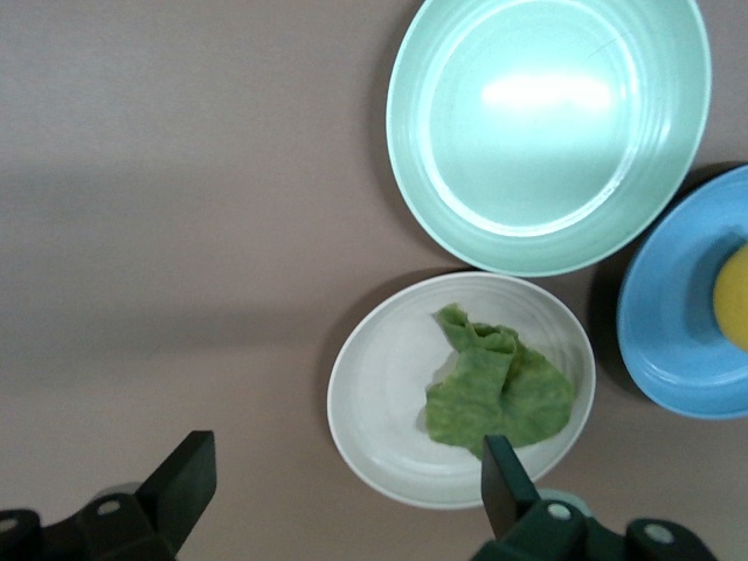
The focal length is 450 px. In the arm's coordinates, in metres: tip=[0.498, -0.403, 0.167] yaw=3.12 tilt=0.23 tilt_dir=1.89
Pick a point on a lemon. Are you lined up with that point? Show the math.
Lemon: at (731, 286)
Spot straight below the gripper: (344, 302)
Error right in the picture ≈ 0.271 m
Error up in the picture ≈ 0.009 m
Picture right, in the arm's axes = (cos(yaw), sin(yaw)) = (cos(3.12), sin(3.12)) = (-1.000, 0.022)
Picture up, in the arm's axes = (-sin(yaw), cos(yaw)) = (-0.022, -1.000)
Move = error right · picture right + error up · picture up = 0.271 · (-1.000, 0.022) + 0.009 · (-0.022, -1.000) = (-0.271, -0.003) m
Target = tip + move = (0.498, -0.403) + (-0.271, -0.003) = (0.227, -0.406) m
Length of the move = √((-0.271)² + (-0.003)²) = 0.271 m
Lined up (within 0.02 m)? 0.271 ≥ 0.02, so no
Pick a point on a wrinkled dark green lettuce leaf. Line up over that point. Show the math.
Wrinkled dark green lettuce leaf: at (505, 390)
Spot straight below the gripper: (344, 302)
Error right in the picture ≈ 0.116 m
Error up in the picture ≈ -0.068 m
Picture right, in the arm's axes = (cos(yaw), sin(yaw)) = (cos(3.12), sin(3.12)) = (-1.000, 0.022)
Picture up, in the arm's axes = (-sin(yaw), cos(yaw)) = (-0.022, -1.000)
Move = error right · picture right + error up · picture up = 0.116 · (-1.000, 0.022) + (-0.068) · (-0.022, -1.000) = (-0.115, 0.071) m
Target = tip + move = (0.498, -0.403) + (-0.115, 0.071) = (0.383, -0.332) m
Length of the move = √((-0.115)² + 0.071²) = 0.135 m
Lined up already (within 0.02 m)? 0.135 ≥ 0.02, so no
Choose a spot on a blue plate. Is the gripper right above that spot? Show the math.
Blue plate: at (681, 361)
Spot straight below the gripper: (344, 302)
Error right in the picture ≈ 0.266 m
Error up in the picture ≈ -0.061 m
Picture right, in the arm's axes = (cos(yaw), sin(yaw)) = (cos(3.12), sin(3.12)) = (-1.000, 0.022)
Picture up, in the arm's axes = (-sin(yaw), cos(yaw)) = (-0.022, -1.000)
Move = error right · picture right + error up · picture up = 0.266 · (-1.000, 0.022) + (-0.061) · (-0.022, -1.000) = (-0.265, 0.067) m
Target = tip + move = (0.498, -0.403) + (-0.265, 0.067) = (0.233, -0.336) m
Length of the move = √((-0.265)² + 0.067²) = 0.273 m
Lined up (within 0.02 m)? 0.273 ≥ 0.02, so no
